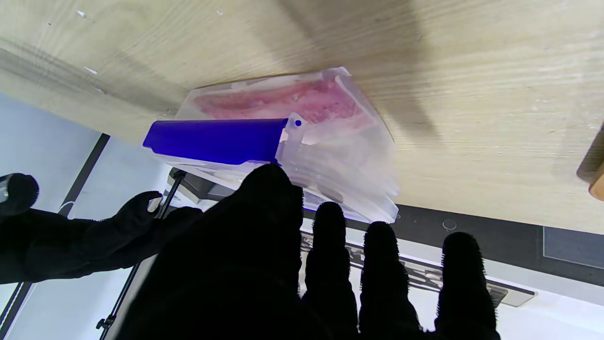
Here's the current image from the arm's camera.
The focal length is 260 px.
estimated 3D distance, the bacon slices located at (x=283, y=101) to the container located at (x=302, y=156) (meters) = 0.07
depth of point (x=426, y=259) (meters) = 0.46
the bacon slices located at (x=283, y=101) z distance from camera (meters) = 0.19
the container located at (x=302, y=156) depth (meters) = 0.14
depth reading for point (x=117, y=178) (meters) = 1.03
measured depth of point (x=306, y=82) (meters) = 0.18
